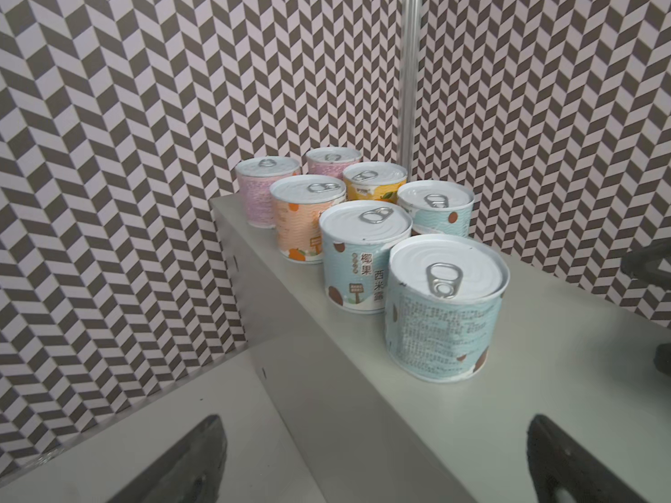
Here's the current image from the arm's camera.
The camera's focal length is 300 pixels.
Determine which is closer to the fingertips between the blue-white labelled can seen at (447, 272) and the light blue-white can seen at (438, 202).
the blue-white labelled can
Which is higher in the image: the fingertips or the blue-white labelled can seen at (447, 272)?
the blue-white labelled can seen at (447, 272)
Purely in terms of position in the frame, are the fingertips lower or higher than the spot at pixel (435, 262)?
lower
